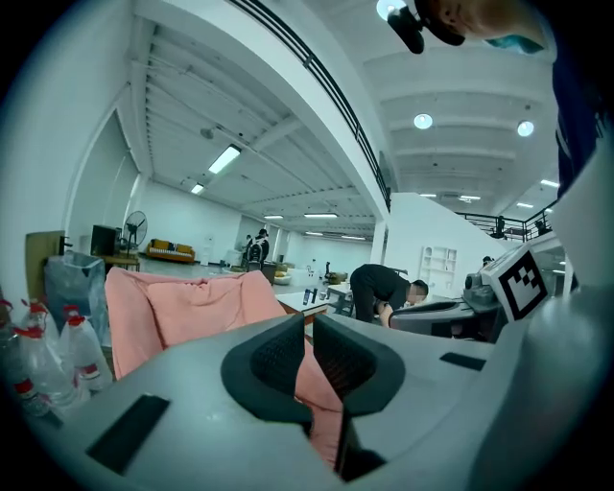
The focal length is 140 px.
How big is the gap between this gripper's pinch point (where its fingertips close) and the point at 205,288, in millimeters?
532

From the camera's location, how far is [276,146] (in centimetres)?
211.7

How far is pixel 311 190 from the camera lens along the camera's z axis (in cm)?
361.9

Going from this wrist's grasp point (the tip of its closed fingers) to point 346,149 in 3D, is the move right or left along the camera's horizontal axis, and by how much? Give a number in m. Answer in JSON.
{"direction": "right", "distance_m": 0.524}

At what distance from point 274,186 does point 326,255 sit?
4166 millimetres

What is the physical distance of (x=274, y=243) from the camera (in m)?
6.81

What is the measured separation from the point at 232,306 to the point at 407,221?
5218 mm

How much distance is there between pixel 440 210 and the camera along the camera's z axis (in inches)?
141.05

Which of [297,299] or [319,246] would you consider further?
[319,246]

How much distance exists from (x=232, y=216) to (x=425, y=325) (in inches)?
255.86

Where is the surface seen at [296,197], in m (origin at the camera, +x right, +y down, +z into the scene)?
(-0.298, -1.382, 4.128)

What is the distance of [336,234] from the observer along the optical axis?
661.6 cm

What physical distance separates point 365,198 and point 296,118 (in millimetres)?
2084

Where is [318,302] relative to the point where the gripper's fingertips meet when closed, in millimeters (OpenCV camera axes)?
(139, 670, 1597)

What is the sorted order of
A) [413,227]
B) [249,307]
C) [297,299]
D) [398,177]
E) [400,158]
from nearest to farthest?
[249,307], [297,299], [413,227], [400,158], [398,177]

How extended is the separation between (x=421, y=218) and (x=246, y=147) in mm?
5070

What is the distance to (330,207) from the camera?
4.43 metres

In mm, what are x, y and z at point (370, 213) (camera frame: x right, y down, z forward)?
(2064, -996, 4418)

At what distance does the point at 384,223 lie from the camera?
154.65 inches

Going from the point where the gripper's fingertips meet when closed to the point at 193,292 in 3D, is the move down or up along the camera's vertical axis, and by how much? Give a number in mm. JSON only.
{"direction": "down", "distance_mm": 115}

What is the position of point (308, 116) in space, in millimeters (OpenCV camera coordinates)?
(14, -1319, 1210)

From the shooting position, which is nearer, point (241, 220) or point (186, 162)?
point (186, 162)

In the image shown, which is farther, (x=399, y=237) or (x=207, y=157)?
(x=399, y=237)

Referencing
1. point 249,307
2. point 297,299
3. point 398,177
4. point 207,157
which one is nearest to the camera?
point 249,307

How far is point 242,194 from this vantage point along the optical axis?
15.722 ft

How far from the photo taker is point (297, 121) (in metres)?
1.37

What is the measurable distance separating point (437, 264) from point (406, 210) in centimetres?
200.0
